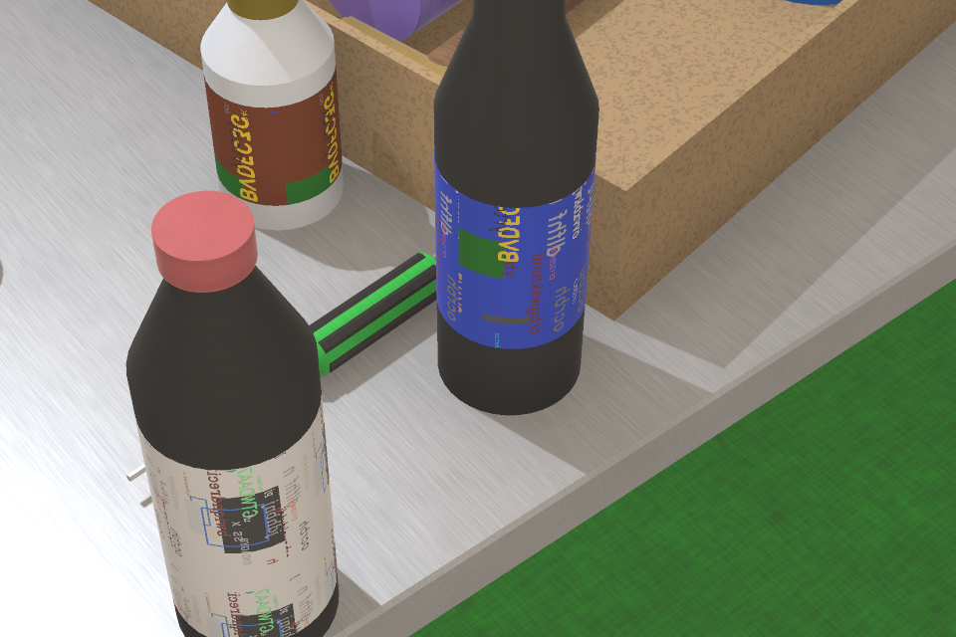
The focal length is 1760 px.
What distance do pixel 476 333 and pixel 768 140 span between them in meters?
0.186

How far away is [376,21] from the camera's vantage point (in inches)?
34.30

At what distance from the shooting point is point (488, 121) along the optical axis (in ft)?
2.008

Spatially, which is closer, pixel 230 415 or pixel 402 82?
pixel 230 415

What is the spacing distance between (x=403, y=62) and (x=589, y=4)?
18.1 centimetres

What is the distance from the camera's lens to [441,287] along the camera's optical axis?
688 millimetres

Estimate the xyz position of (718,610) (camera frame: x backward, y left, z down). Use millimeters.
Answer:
(-1621, -221, 269)

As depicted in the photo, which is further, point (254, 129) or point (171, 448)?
point (254, 129)

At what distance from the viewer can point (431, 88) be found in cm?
74.8

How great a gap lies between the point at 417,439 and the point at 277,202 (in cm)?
13.9

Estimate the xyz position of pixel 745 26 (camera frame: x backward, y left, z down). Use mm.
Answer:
(-892, -135, -148)

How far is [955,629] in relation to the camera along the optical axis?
1.608m

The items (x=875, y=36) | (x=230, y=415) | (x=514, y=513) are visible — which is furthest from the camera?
(x=875, y=36)

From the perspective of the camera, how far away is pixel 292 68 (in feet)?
2.401

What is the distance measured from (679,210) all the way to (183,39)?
27.4cm

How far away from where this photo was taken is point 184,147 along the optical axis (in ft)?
2.720

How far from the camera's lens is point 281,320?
54.0cm
